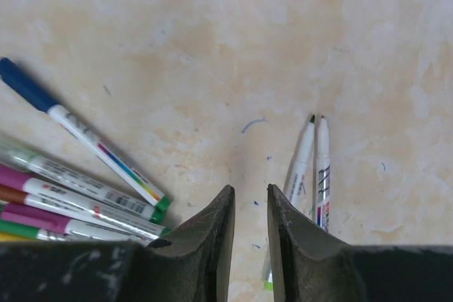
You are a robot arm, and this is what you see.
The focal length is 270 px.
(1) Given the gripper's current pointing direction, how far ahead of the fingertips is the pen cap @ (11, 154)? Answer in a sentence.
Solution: The pen cap @ (11, 154) lies ahead of the gripper tips, along the gripper axis, by 38 mm.
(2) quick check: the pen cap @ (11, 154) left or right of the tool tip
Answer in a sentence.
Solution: Horizontally, the pen cap @ (11, 154) is offset from the gripper to the left.
